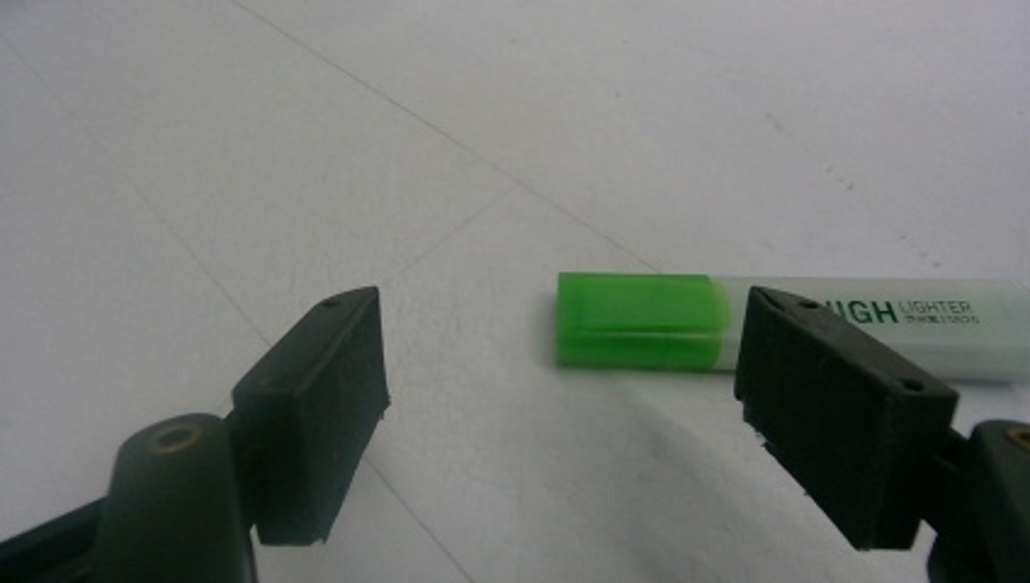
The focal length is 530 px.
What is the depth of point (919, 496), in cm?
6.9
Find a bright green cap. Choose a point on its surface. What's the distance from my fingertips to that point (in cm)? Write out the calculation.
Where the fingertips would meet: pixel (555, 321), depth ≈ 11.2 cm
Bright green cap: pixel (637, 321), depth ≈ 13.3 cm
Ahead = object depth − fingertip depth = 13.3 − 11.2 = 2.1 cm
Right of the fingertips ≈ 2.2 cm
Down from the fingertips ≈ 0.1 cm
Straight-line distance = √(ahead² + right² + down²) = √(2.1² + 2.2² + 0.1²) = 3.0 cm
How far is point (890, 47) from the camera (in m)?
0.223
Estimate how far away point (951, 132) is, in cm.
19.2
